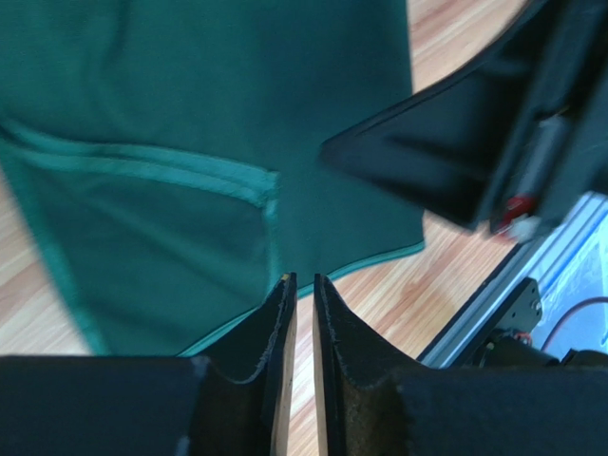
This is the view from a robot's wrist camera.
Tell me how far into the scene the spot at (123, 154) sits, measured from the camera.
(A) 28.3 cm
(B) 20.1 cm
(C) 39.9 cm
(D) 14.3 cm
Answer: B
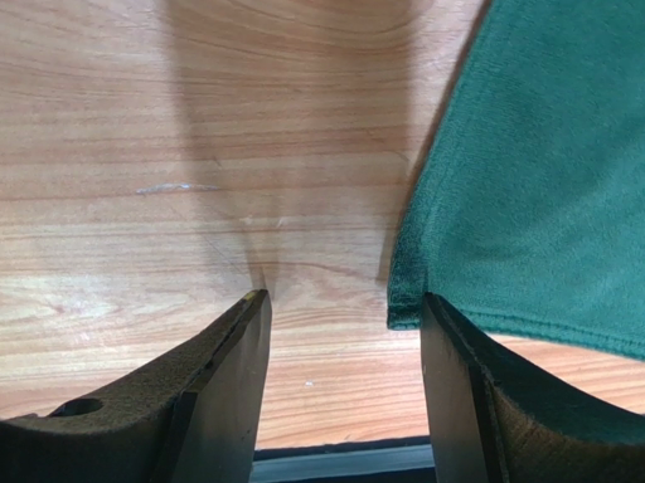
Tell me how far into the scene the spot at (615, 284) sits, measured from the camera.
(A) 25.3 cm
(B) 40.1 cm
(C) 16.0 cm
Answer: C
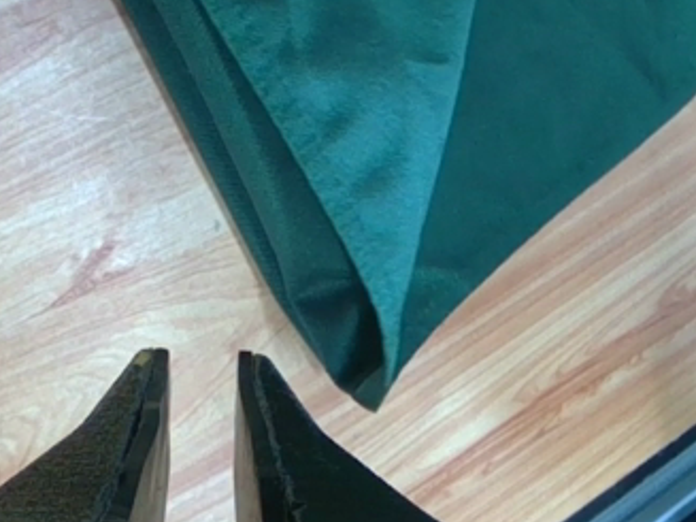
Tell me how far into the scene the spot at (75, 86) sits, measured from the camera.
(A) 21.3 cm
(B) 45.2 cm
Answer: A
